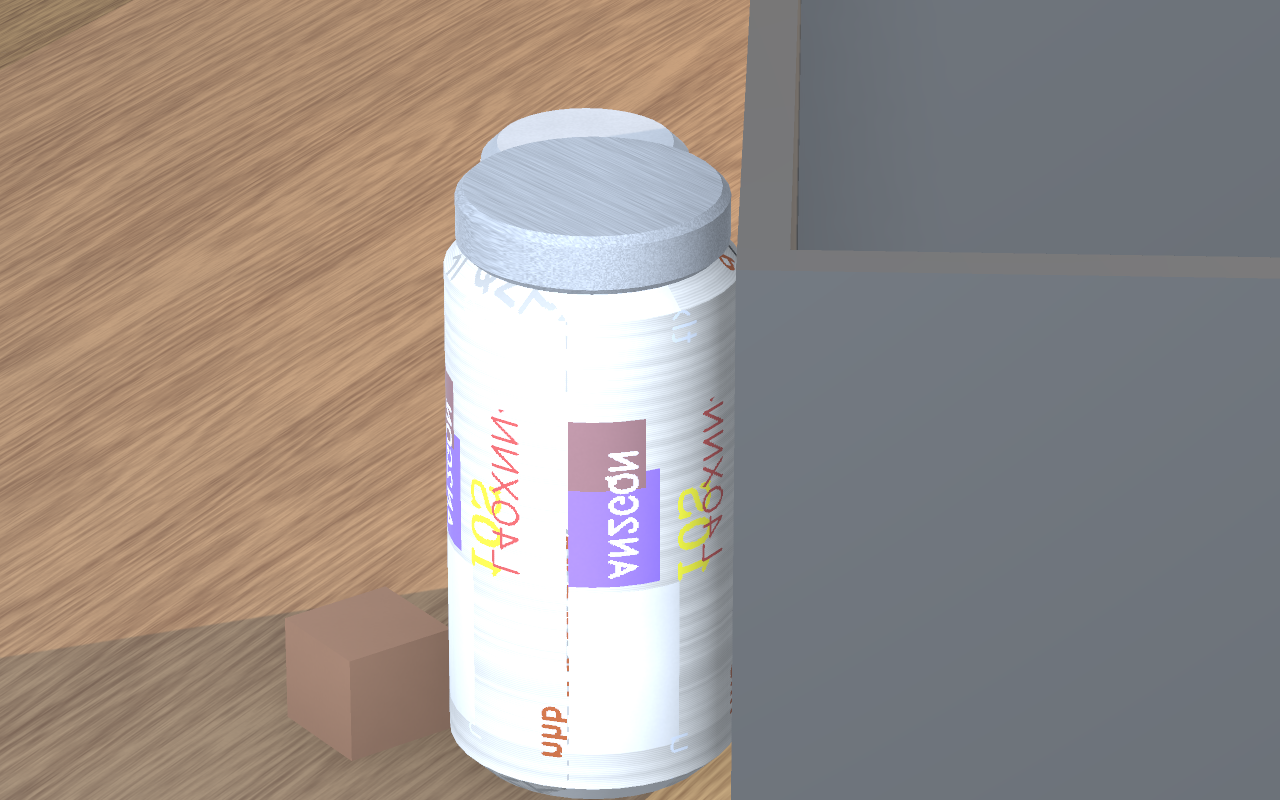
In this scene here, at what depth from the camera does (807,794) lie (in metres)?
1.22

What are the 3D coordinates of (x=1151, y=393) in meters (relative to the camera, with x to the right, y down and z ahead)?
(0.105, -0.001, 1.176)

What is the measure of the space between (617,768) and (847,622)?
222mm

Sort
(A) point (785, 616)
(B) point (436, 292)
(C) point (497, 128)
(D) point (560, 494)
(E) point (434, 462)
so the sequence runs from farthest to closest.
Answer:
1. (C) point (497, 128)
2. (B) point (436, 292)
3. (E) point (434, 462)
4. (D) point (560, 494)
5. (A) point (785, 616)

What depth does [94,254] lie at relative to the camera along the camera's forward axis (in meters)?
1.73

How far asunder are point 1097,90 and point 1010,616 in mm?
291

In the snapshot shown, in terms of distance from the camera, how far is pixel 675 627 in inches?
55.21

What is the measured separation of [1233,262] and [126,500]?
0.49 metres

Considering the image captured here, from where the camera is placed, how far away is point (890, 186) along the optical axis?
147.1 cm

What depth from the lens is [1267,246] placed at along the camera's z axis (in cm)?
147.4

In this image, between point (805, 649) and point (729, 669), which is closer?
point (805, 649)

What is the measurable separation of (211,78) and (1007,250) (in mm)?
455

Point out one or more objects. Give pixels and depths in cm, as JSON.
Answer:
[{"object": "jar", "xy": [590, 465], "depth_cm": 137.7}]

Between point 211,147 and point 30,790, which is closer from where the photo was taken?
point 30,790

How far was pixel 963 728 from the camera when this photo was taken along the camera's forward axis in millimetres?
1209

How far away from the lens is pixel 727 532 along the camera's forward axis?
1408 millimetres

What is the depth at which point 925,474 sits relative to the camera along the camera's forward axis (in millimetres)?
1185

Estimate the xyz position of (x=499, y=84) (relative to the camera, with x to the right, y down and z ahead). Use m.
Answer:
(-0.045, -0.102, 1.858)
